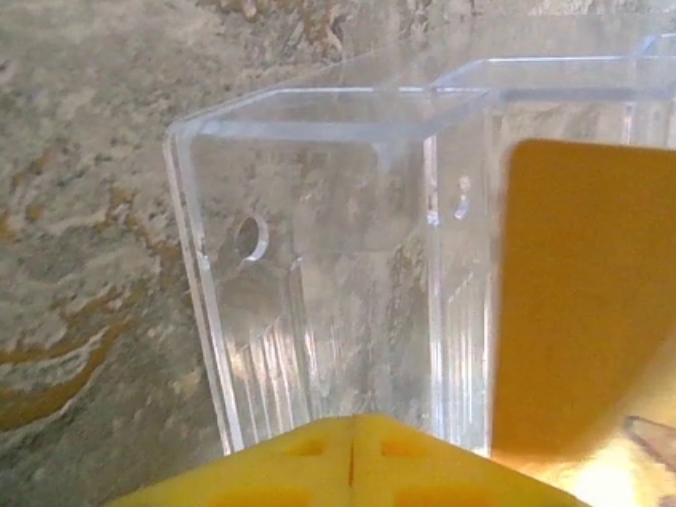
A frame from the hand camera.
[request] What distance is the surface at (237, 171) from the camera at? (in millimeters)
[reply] 84
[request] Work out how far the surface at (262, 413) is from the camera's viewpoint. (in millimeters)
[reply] 101
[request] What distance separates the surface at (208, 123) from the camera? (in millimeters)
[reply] 82
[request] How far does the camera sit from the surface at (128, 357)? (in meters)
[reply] 0.078
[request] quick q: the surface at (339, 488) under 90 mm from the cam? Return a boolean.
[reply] true
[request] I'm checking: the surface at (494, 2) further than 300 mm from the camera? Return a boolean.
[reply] false
